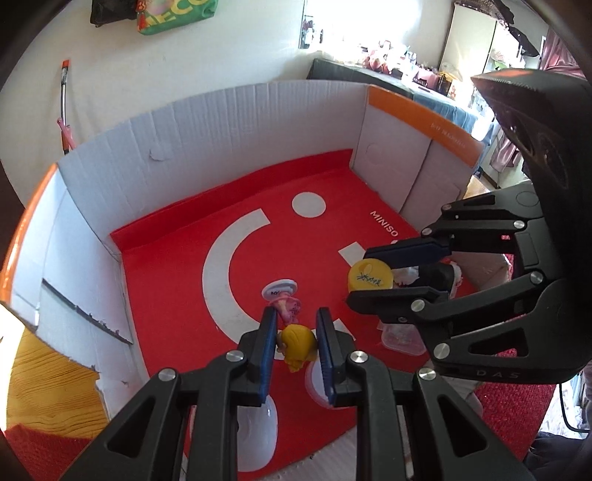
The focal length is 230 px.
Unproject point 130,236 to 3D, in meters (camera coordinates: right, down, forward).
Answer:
(-0.142, -0.015, 0.158)

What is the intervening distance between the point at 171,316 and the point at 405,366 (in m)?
0.18

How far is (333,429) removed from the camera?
0.376ft

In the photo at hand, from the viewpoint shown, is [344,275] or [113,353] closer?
[113,353]

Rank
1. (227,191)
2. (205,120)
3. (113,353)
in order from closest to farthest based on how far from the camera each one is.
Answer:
(113,353) < (205,120) < (227,191)

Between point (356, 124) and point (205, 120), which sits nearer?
point (205, 120)

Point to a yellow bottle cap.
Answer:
[367, 279]

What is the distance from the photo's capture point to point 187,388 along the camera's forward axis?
65mm

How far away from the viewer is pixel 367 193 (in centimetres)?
23.7

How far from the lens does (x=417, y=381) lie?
0.204 ft

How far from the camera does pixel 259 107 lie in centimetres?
15.7

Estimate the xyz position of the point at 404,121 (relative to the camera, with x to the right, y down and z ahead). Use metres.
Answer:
(0.101, -0.122, 0.168)

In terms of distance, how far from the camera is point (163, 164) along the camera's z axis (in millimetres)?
142

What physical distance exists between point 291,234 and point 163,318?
12.5 centimetres

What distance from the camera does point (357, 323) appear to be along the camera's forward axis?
0.516ft

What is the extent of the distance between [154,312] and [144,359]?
0.124ft

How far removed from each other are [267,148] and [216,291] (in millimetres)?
130

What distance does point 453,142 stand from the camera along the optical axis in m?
0.14
